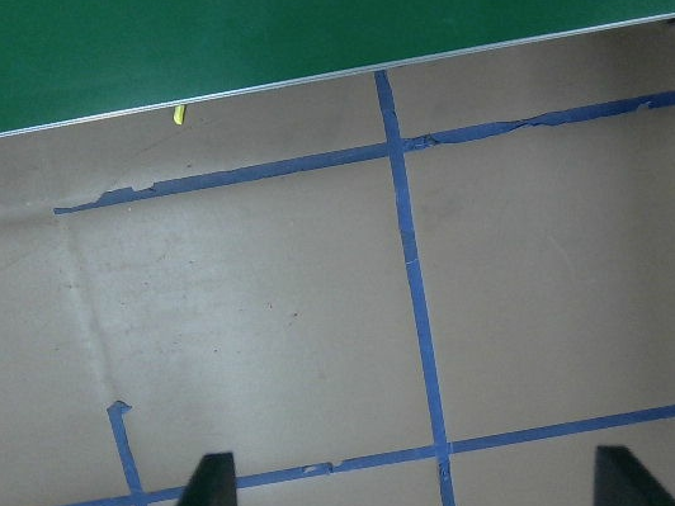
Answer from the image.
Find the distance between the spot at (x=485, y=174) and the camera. 16.7 in
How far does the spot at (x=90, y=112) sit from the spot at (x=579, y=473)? 17.6 in
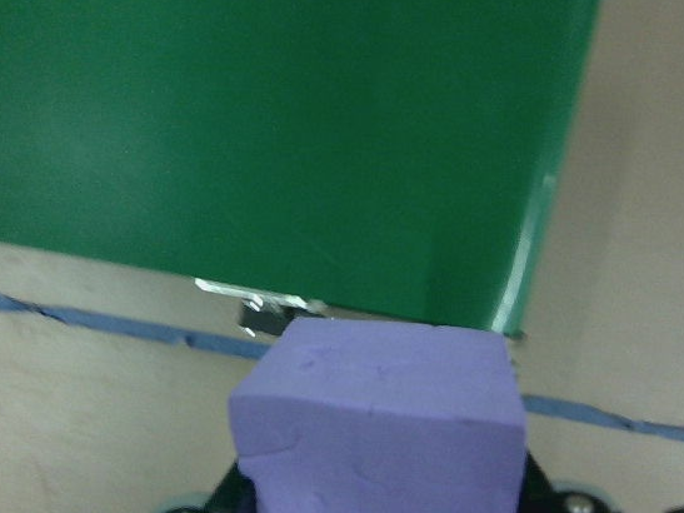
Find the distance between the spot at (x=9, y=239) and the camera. 9.4 in
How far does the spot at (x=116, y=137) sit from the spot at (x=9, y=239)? 2.5 in
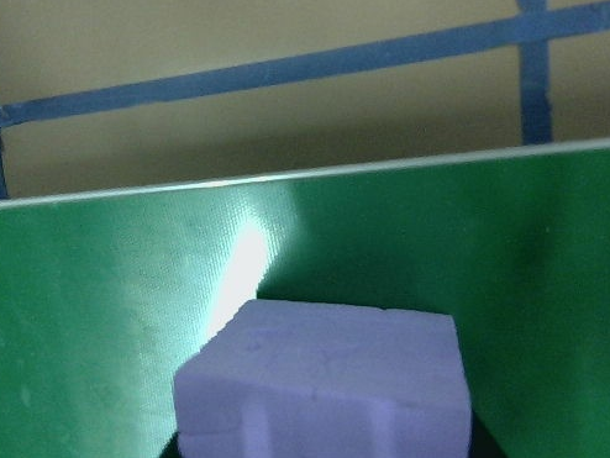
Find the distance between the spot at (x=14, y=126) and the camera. 10.6 in
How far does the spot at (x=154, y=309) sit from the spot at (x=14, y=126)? 5.8 in
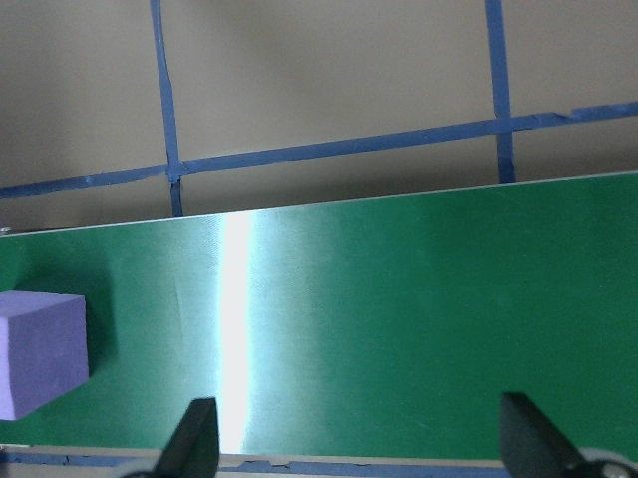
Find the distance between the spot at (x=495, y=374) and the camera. 9.9 in
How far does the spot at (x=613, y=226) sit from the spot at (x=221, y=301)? 8.7 in
